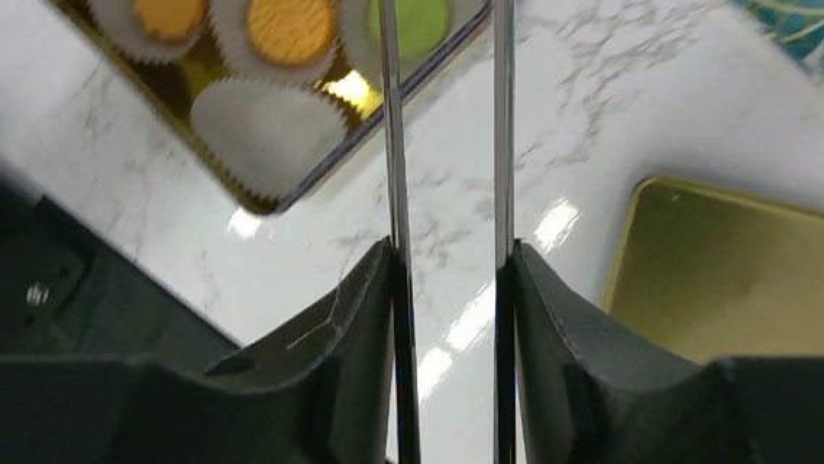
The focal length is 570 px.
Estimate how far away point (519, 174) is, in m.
0.332
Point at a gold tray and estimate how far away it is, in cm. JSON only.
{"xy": [721, 273], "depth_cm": 33.2}
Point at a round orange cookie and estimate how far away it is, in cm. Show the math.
Location: (291, 12)
Endpoints: (246, 20), (335, 20)
Span in pixels = 335 - 246 = 89 px
Actual span ~ 5.0 cm
Depth = focal length * actual span / span in pixels = 570 * 5.0 / 89 = 32.0 cm
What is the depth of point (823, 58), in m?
0.310
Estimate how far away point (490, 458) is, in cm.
35.8
